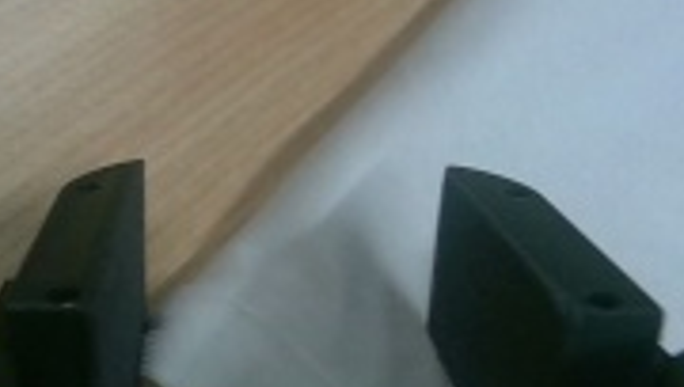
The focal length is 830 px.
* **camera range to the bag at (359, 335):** 4.1 in
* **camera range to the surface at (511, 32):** 6.6 in
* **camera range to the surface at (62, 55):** 4.7 in
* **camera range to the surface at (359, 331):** 4.1 in
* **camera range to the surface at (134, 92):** 4.8 in
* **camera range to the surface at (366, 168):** 4.9 in
